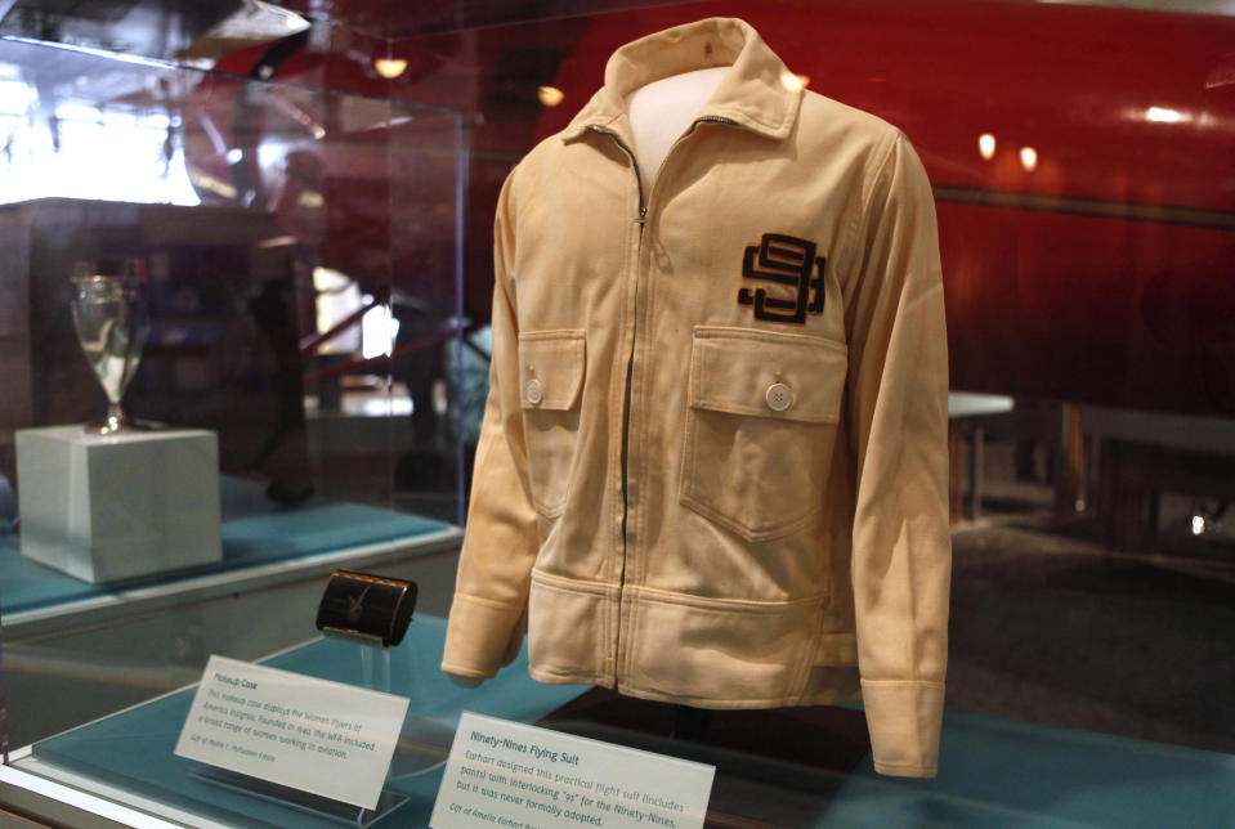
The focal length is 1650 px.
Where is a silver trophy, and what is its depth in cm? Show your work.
Position in the image: (111, 337)
Endpoints: (108, 277), (116, 431)
Size in the image = √((116 − 108)² + (431 − 277)²) = 154 px
Physical size ≈ 22.0 cm
Distance from the camera = focal length × physical size / size in the image = 1650 × 22.0 / 154 = 235.7 cm
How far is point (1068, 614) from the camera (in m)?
1.863
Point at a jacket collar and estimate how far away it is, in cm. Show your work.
Position in the image: (692, 50)
Endpoints: (604, 84), (792, 76)
Size in the image = √((792 − 604)² + (84 − 76)²) = 188 px
Physical size ≈ 17.3 cm
Distance from the camera = focal length × physical size / size in the image = 1650 × 17.3 / 188 = 151.8 cm
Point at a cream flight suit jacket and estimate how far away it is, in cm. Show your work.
Position in the image: (716, 411)
Endpoints: (706, 25), (726, 704)
Size in the image = √((726 − 706)² + (704 − 25)²) = 679 px
Physical size ≈ 60.5 cm
Distance from the camera = focal length × physical size / size in the image = 1650 × 60.5 / 679 = 147.0 cm
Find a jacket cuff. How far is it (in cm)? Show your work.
Position in the image: (904, 726)
Endpoints: (896, 681), (912, 776)
Size in the image = √((912 − 896)² + (776 − 681)²) = 96 px
Physical size ≈ 8.2 cm
Distance from the camera = focal length × physical size / size in the image = 1650 × 8.2 / 96 = 140.9 cm
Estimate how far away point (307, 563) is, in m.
2.369
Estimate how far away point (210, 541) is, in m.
2.321
